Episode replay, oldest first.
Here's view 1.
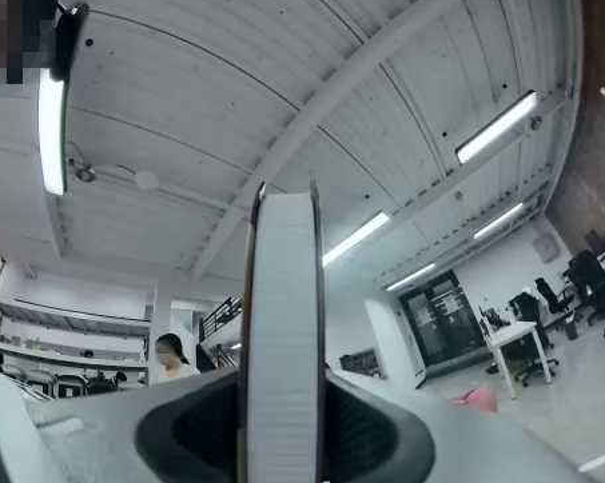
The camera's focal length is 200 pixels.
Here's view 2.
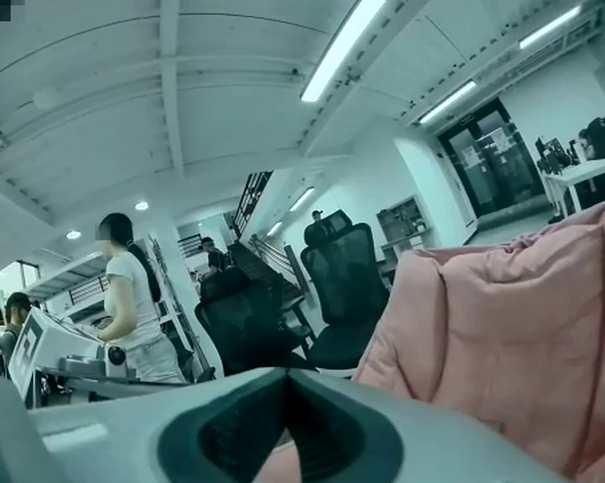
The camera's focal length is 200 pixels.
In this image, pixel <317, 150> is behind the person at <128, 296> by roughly three hundred four centimetres.
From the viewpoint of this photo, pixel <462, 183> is four hundred twenty-eight centimetres away.
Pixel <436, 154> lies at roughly four hundred fifteen centimetres from the camera.
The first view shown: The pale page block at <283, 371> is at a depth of seven centimetres.
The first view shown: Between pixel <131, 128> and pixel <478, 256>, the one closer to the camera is pixel <131, 128>.
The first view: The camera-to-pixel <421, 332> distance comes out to four hundred eighty-one centimetres.
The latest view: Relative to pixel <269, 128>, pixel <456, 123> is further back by one hundred twenty-one centimetres.
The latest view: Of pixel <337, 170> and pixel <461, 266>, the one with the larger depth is pixel <337, 170>.
